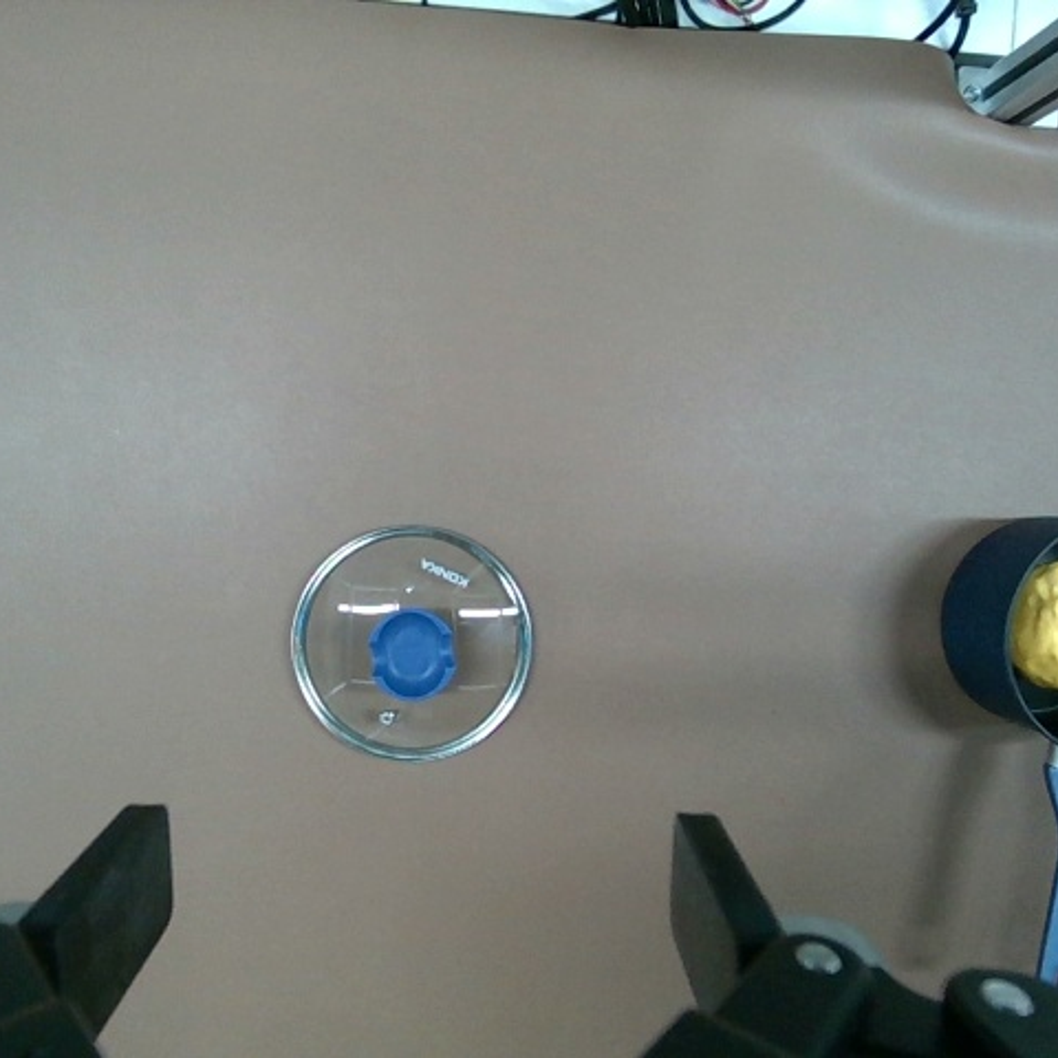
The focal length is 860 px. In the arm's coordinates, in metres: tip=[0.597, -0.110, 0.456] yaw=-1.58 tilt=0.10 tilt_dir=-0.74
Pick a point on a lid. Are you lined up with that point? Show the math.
Lid: pixel (413, 629)
Where the gripper would land: (420, 626)
Offset right in the image: about -0.004 m
Offset up in the image: about -0.002 m
Image right, in the arm's axes = (cos(yaw), sin(yaw)) = (cos(-1.58), sin(-1.58)) = (-0.009, -1.000)
Image up, in the arm's axes = (-sin(yaw), cos(yaw)) = (1.000, -0.009)
Move = offset right * image right + offset up * image up = -0.004 * (-0.009, -1.000) + (-0.002) * (1.000, -0.009) = (-0.002, 0.004) m
Target = tip + move = (0.597, -0.110) + (-0.002, 0.004) = (0.595, -0.106) m
Length of the move = sqrt((-0.002)^2 + 0.004^2) = 0.004 m
Lined up (within 0.02 m)? 0.004 < 0.02, so yes
